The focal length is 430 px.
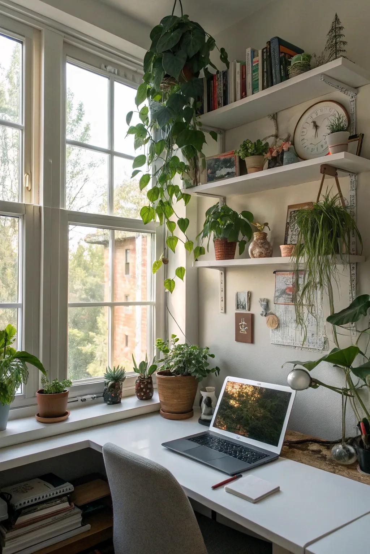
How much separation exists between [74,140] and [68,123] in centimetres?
9

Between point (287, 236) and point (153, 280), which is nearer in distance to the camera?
point (287, 236)

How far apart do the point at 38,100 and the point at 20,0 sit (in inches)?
15.7

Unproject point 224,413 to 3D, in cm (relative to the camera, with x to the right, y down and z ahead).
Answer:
(17, 59, 188)

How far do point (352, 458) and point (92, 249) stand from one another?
57.7 inches

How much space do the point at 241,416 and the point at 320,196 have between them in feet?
3.23

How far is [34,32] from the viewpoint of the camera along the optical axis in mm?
2008

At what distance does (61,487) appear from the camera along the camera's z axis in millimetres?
1728

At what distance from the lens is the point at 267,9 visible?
2.11m

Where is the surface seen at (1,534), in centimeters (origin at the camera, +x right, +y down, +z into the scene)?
(-66, 93, 157)

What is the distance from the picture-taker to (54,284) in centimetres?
201

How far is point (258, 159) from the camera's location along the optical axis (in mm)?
1917

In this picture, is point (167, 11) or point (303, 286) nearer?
point (303, 286)

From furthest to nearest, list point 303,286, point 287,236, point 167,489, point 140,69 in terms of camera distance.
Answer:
point 140,69 > point 287,236 > point 303,286 > point 167,489

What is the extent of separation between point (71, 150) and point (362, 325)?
155 cm

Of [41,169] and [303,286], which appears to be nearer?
[303,286]

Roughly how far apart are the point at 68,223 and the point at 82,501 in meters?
1.23

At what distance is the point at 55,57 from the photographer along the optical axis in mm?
2035

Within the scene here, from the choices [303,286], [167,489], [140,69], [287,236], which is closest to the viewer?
[167,489]

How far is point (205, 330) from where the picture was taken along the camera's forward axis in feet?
7.79

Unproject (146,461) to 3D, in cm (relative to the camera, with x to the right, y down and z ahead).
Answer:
(-11, 53, 124)

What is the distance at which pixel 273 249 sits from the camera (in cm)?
204

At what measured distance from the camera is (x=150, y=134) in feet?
7.92
